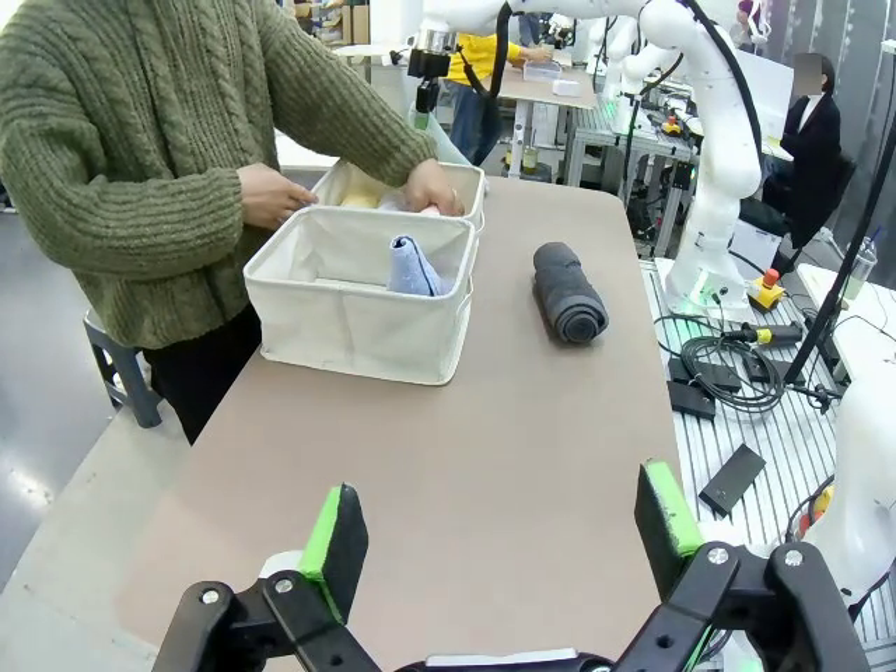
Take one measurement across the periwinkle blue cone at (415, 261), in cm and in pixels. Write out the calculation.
True size: about 6.5 cm
Endpoints: (415, 240), (415, 294)
Size in the image = 294 - 240 = 54 px
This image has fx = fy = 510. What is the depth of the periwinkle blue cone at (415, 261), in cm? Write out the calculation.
Depth = focal length * true size / size in the image = 510 * 6.5 / 54 = 61.4 cm
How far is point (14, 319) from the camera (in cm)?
215.5
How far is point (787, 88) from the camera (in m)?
1.92
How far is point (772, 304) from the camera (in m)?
1.07
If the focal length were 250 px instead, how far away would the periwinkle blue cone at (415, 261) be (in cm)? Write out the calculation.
Depth = focal length * true size / size in the image = 250 * 6.5 / 54 = 30.1 cm
